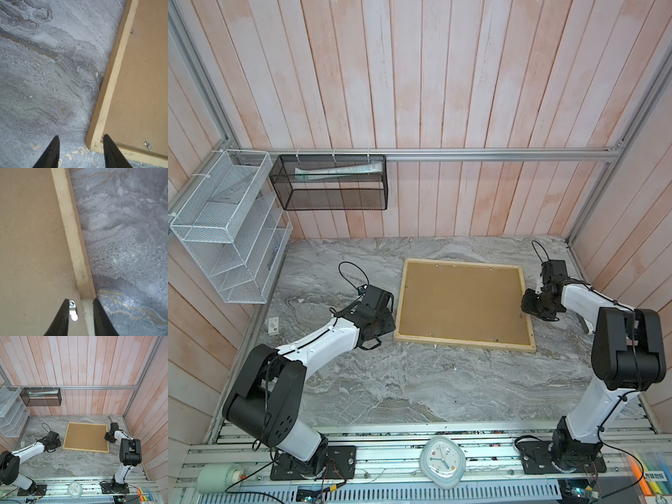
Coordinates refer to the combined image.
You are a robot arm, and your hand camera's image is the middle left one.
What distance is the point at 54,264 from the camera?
0.406 ft

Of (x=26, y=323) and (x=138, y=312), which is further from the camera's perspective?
(x=26, y=323)

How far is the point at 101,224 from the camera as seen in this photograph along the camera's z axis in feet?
0.36

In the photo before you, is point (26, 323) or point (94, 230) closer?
point (94, 230)

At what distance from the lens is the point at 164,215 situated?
9.7cm

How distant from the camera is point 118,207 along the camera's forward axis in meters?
0.10

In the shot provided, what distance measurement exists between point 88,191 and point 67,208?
1.36 inches

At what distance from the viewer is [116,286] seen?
114 millimetres

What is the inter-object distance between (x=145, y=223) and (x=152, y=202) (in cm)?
2.0

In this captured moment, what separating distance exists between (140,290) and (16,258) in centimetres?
16.6

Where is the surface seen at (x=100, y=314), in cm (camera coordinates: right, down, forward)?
(1.2, 4.4, 7.2)

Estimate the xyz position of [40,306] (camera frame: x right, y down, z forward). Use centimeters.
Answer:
(-6.3, 7.3, 13.4)

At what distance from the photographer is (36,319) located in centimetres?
13.8

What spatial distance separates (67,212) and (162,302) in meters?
0.14

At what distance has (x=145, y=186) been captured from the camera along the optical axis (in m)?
0.10

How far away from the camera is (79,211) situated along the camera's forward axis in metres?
0.11

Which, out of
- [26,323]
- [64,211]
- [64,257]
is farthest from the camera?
[26,323]

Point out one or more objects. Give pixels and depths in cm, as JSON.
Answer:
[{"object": "metal clip", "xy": [72, 306], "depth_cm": 12.6}]
